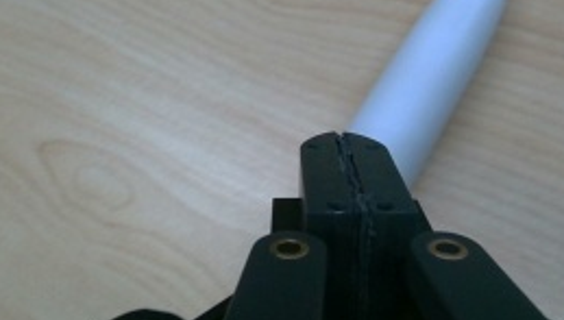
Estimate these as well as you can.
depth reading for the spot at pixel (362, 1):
180 millimetres
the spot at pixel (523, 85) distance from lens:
154 millimetres
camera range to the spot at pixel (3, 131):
181 millimetres
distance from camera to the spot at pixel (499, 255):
133 millimetres
